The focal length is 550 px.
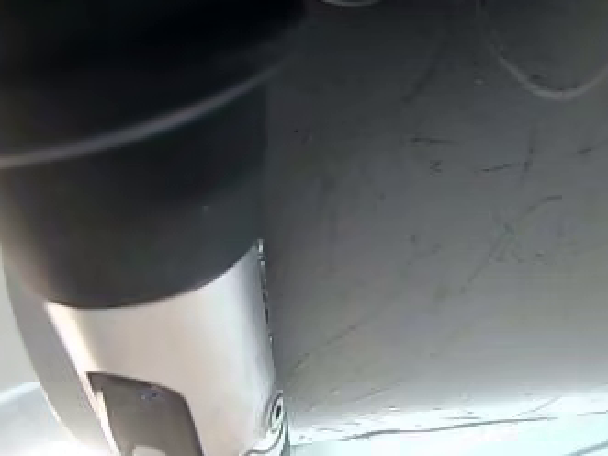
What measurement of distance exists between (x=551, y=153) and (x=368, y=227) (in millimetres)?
30

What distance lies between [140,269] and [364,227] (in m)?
0.03

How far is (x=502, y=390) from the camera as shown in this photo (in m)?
0.10

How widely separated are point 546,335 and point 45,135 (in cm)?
7.6

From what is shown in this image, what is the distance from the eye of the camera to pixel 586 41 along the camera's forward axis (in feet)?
0.28

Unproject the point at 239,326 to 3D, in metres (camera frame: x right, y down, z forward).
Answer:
(-0.009, 0.014, 0.076)

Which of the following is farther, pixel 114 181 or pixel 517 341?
pixel 517 341

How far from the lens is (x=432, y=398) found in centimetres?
9.3

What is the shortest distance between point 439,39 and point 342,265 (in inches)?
1.45

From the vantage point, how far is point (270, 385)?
8.5cm

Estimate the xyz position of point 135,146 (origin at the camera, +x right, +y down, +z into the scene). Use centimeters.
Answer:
(-1.8, -0.8, 5.9)

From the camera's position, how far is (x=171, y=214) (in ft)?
0.21

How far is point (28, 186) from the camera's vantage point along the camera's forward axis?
63mm

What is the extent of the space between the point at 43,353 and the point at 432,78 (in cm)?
7.3

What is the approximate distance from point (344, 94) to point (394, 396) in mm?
49

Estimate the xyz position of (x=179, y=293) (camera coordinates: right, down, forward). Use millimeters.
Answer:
(-16, 8, 70)

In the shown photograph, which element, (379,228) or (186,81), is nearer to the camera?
(186,81)

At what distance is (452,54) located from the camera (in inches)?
3.31

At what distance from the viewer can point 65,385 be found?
0.09 metres

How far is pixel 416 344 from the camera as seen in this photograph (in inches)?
3.37

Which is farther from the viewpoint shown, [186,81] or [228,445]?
[228,445]
